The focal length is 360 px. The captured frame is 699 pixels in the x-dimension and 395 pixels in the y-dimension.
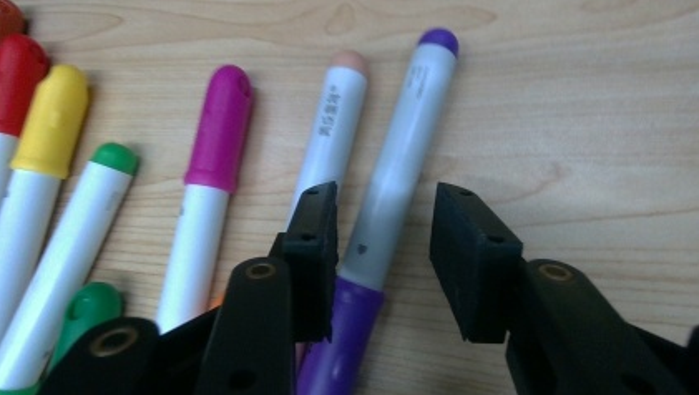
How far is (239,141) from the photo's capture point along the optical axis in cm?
13.1

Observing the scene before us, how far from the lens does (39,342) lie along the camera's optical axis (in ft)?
0.41

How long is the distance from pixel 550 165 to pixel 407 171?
4.7cm

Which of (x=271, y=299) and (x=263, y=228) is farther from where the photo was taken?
(x=263, y=228)

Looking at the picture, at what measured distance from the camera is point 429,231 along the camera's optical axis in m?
0.12

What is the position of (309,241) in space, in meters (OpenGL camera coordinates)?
(-0.008, -0.009, -0.071)

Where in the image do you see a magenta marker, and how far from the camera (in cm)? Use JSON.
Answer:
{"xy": [210, 165], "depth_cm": 12.3}

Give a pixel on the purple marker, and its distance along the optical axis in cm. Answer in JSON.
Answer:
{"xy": [397, 165], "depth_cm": 11.2}

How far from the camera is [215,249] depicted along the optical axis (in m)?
0.12

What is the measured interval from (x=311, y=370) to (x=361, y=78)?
0.308 ft

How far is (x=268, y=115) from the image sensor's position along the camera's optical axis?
140mm

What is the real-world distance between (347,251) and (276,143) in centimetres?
5.3

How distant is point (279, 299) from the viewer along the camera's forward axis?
61 millimetres

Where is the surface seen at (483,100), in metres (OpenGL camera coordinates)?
(0.047, 0.034, -0.125)

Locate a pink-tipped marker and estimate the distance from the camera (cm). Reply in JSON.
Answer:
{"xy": [326, 123], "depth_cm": 11.8}

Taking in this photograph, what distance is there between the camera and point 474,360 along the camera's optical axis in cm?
10.8

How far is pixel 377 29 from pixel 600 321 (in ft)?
0.40

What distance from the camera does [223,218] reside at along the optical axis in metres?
0.13

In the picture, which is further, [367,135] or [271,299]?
[367,135]

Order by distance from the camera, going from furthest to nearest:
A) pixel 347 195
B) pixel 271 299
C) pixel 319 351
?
pixel 347 195
pixel 319 351
pixel 271 299
